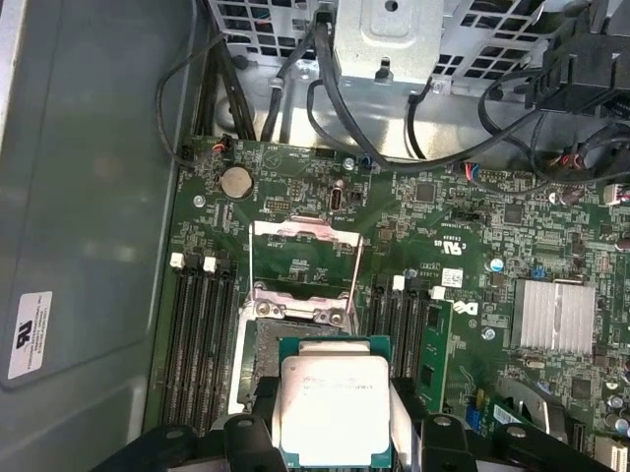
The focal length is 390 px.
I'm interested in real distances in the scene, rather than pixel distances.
Pixel (287, 238) lies at a distance from pixel (603, 342) of about 21.1 cm.
From the camera's viewpoint, the farther of pixel (272, 102) and pixel (19, 306) is pixel (272, 102).
Of pixel (34, 278) and pixel (603, 342), the lower depth value goes to pixel (34, 278).
Pixel (287, 238) is at a depth of 25.3 cm.
